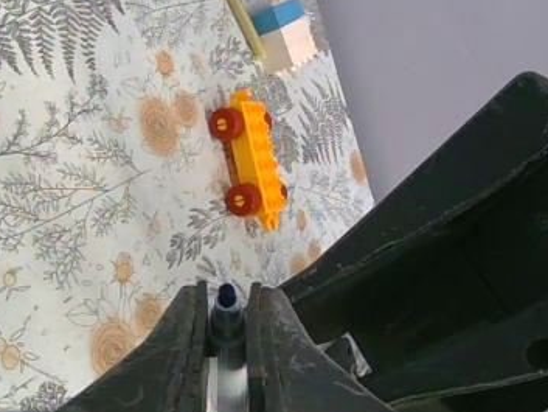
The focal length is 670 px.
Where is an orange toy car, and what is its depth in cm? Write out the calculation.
Pixel: (249, 157)
Edge pixels: (233, 94), (264, 229)
Apparent size = √((264 - 233)² + (229 - 94)²) = 139 px
Physical size ≈ 11.7 cm
Distance from the camera = focal length × physical size / apparent size = 670 × 11.7 / 139 = 56.4 cm
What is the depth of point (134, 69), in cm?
48.8
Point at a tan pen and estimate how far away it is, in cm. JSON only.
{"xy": [236, 6], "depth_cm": 62.2}
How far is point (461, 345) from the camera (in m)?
0.162
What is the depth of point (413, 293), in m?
0.202
